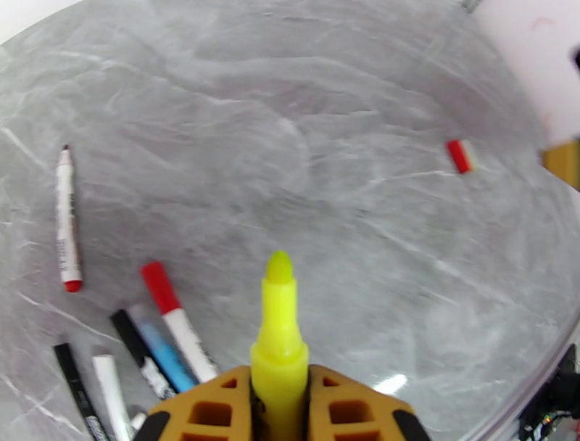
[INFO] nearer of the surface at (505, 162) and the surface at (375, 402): The surface at (375, 402).
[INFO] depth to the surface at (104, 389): 6.7in.
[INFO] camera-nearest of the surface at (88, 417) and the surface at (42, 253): The surface at (88, 417).
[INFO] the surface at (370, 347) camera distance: 9.1in.
